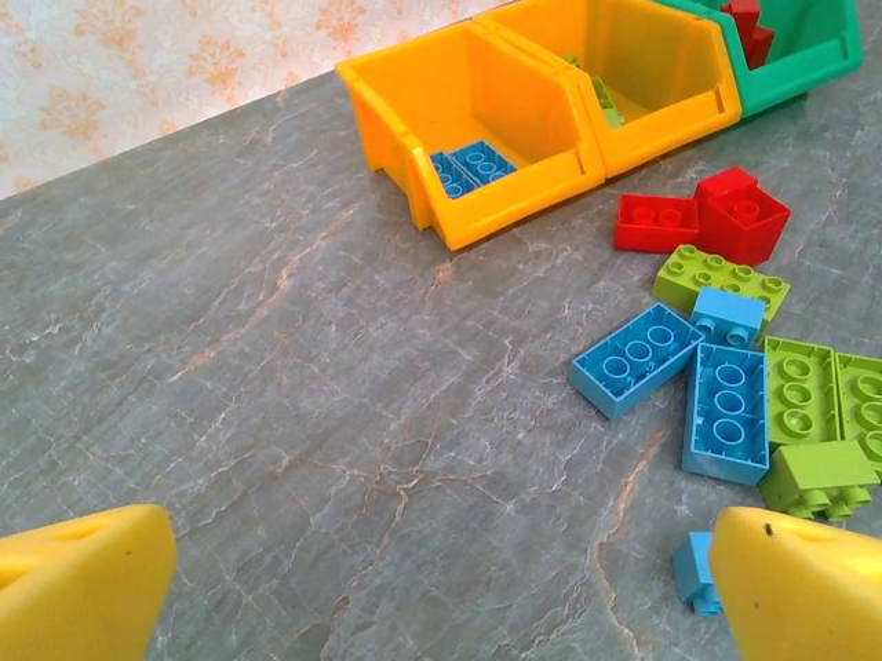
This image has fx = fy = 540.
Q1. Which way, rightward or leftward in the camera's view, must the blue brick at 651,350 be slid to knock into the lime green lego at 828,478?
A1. Rightward

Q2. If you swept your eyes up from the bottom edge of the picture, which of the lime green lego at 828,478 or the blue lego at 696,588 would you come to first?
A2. The blue lego

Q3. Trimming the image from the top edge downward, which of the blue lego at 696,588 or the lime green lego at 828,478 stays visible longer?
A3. The blue lego

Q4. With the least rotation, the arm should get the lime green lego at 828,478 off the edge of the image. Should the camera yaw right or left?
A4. Left

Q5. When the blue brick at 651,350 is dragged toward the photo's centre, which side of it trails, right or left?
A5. Right

